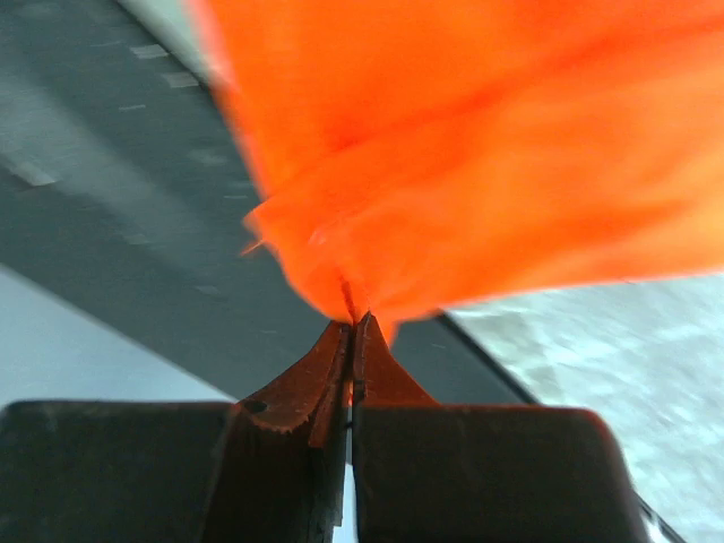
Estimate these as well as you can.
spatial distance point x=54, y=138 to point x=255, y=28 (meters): 0.080
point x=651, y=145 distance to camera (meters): 0.152
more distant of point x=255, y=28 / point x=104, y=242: point x=104, y=242
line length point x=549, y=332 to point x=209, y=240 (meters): 0.162
